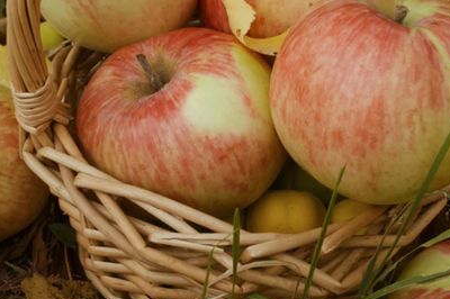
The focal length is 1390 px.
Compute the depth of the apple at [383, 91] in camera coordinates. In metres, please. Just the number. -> 0.490
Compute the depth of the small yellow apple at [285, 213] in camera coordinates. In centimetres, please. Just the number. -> 53.7
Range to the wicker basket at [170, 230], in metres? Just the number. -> 0.527
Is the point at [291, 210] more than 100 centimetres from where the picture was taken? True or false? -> False
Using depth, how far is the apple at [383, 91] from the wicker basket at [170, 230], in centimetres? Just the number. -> 10.1
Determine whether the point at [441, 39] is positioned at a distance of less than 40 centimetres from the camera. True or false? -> False
